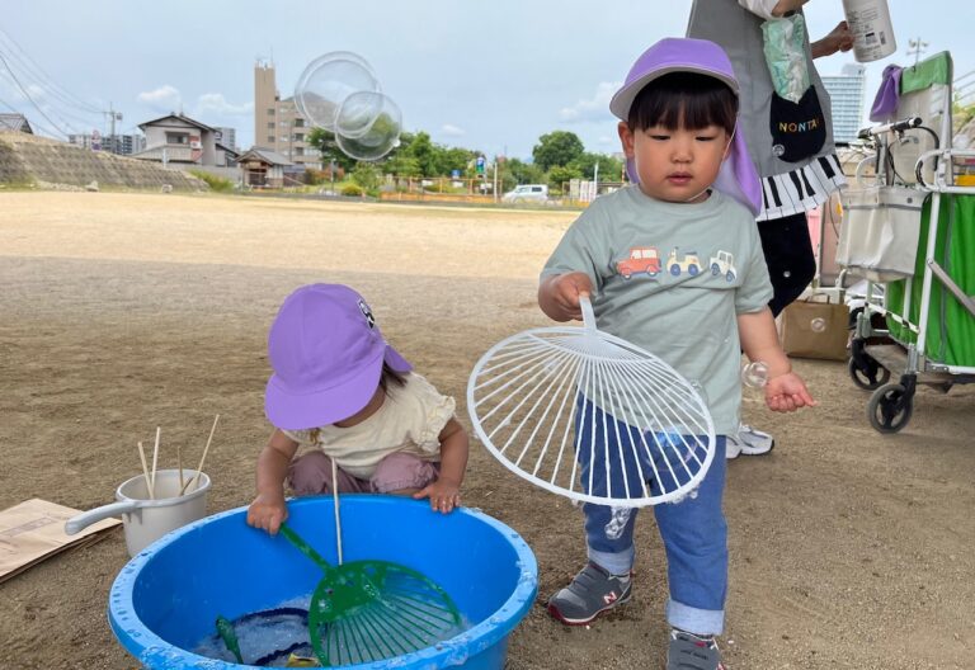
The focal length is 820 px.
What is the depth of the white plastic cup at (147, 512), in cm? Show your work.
Endpoints: (70, 535), (189, 469)
Real size ≈ 28.6 cm
Size in the image = sqrt((189 - 70)^2 + (535 - 469)^2) = 136 px
Distance from the camera = focal length * real size / size in the image = 820 * 28.6 / 136 = 172.4 cm
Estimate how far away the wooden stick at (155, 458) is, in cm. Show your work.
Endpoints: (158, 426), (150, 498)
Real size ≈ 16.4 cm
Size in the image = sqrt((158 - 150)^2 + (498 - 426)^2) = 72 px
Distance from the camera = focal length * real size / size in the image = 820 * 16.4 / 72 = 186.8 cm
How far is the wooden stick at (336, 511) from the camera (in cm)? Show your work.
Endpoints: (333, 458), (341, 565)
Real size ≈ 20.5 cm
Size in the image = sqrt((341 - 333)^2 + (565 - 458)^2) = 107 px
Distance from the camera = focal length * real size / size in the image = 820 * 20.5 / 107 = 157.1 cm
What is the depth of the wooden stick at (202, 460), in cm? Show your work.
Endpoints: (220, 417), (180, 495)
Real size ≈ 20.2 cm
Size in the image = sqrt((220 - 180)^2 + (495 - 417)^2) = 88 px
Distance from the camera = focal length * real size / size in the image = 820 * 20.2 / 88 = 188.2 cm
